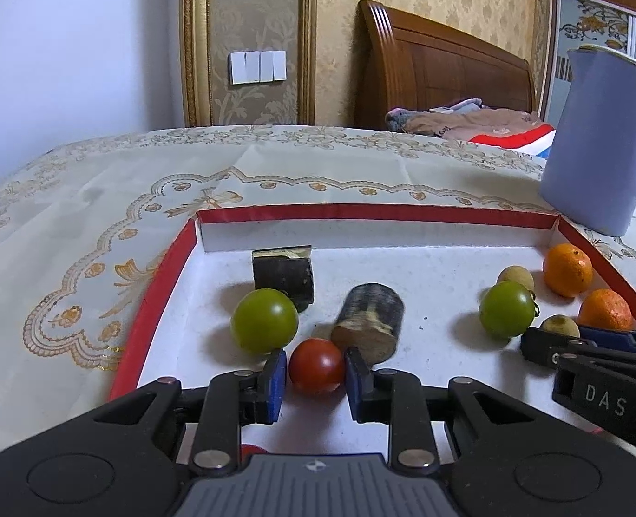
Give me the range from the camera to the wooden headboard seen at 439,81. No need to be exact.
125 centimeters
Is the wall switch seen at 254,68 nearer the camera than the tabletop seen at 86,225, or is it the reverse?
The tabletop
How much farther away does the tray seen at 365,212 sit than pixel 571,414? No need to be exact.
11 centimeters
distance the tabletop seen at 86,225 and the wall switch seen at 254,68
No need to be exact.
73 centimeters
